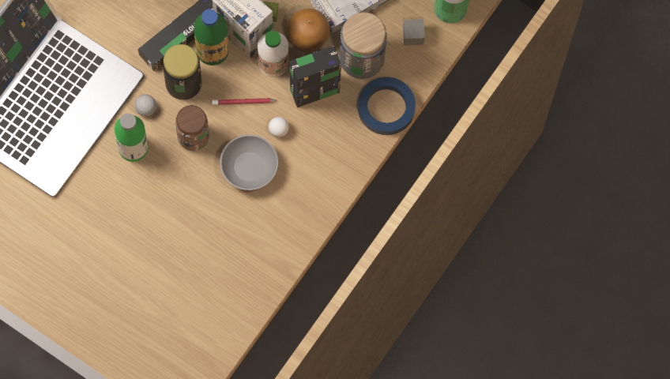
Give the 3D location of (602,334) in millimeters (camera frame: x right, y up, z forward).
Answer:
(588, -319, 5586)

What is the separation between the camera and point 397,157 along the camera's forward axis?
5.692m

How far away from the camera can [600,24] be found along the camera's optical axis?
5.789 metres

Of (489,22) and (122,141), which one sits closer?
(122,141)

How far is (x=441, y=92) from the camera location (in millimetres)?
5736

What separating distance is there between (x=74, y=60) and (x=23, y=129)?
171 millimetres

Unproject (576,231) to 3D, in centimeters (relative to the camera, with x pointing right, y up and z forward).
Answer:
(53.7, -9.4, 565.1)

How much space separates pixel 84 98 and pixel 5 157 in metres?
0.193

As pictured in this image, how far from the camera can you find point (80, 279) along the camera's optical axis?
191.73 inches

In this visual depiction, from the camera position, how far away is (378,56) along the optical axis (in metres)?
4.887

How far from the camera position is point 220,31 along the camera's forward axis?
4857 millimetres

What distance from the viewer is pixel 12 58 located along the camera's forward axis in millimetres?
4922

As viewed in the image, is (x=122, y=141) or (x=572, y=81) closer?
(x=122, y=141)

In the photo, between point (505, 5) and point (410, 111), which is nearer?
point (410, 111)

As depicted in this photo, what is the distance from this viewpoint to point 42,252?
16.022 ft

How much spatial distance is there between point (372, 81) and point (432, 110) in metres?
0.772

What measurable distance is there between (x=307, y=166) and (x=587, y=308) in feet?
3.117

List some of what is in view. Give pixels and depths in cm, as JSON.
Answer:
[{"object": "jar", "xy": [192, 128], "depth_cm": 484.2}, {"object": "cube", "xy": [413, 31], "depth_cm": 498.1}]
